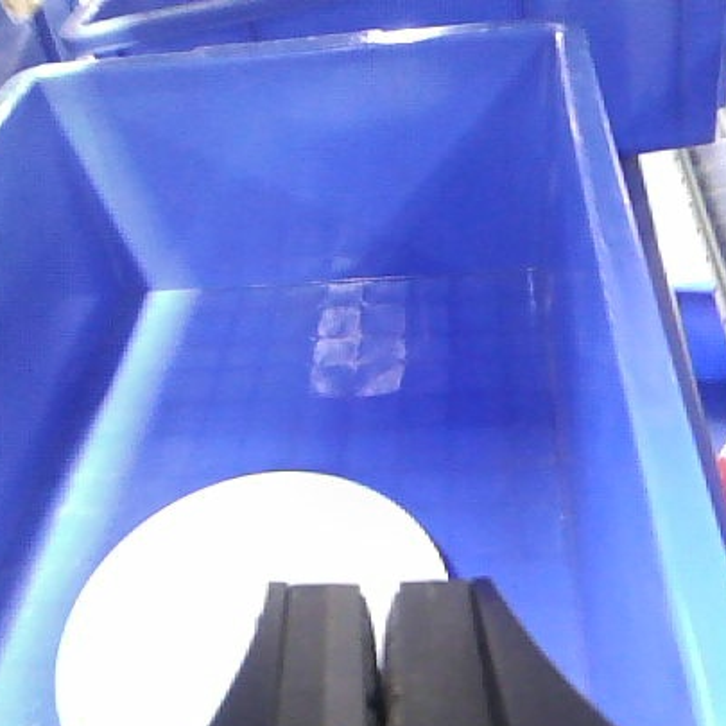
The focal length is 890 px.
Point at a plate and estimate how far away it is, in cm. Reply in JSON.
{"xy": [224, 601], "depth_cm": 41.9}
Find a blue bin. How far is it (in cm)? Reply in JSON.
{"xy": [646, 450], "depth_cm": 28.2}
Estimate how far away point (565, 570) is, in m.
0.439
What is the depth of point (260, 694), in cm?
9.3
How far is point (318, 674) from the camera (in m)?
0.095
